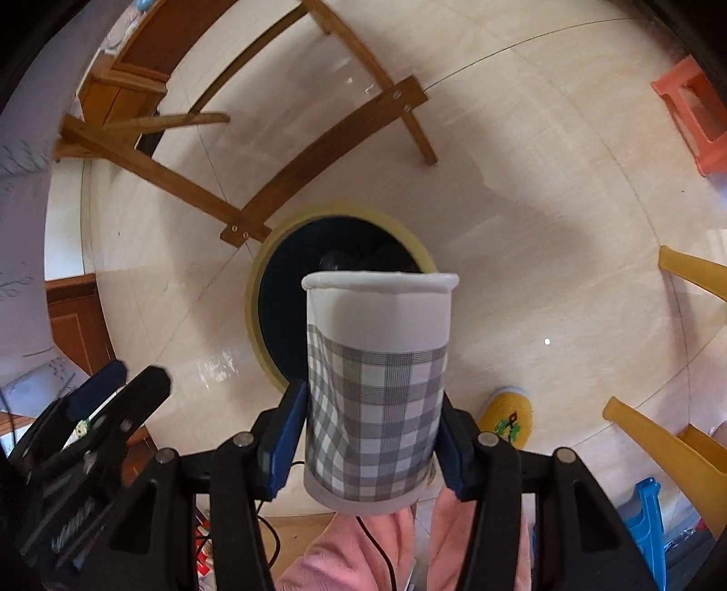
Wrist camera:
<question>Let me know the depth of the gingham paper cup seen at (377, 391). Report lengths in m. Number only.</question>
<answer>0.075</answer>
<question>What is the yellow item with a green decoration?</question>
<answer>A slipper or shoe.</answer>
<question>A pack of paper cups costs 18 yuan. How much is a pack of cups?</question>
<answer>A pack costs 18 yuan.</answer>
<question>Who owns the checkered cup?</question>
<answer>Can't tell from the photo.</answer>
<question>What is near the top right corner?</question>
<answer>It is a reddish-orange plastic stool.</answer>
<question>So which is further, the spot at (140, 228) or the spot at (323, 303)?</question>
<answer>spot at (140, 228)</answer>
